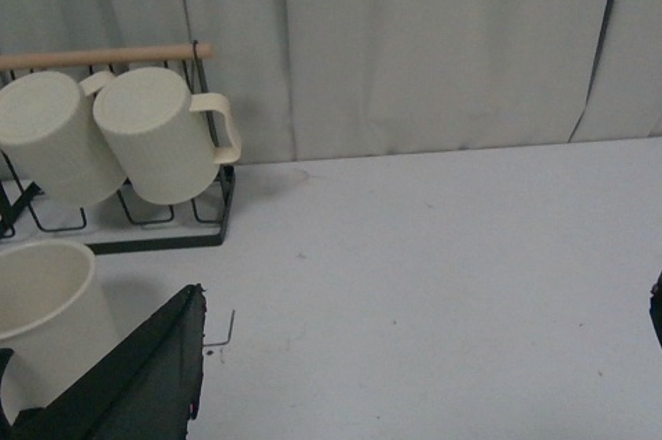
Input: Find the true width of the cup at (147, 113).
Output: around 0.100 meters
Input: So how far away from us is the cup at (147, 113) in this picture?
Output: around 0.427 meters
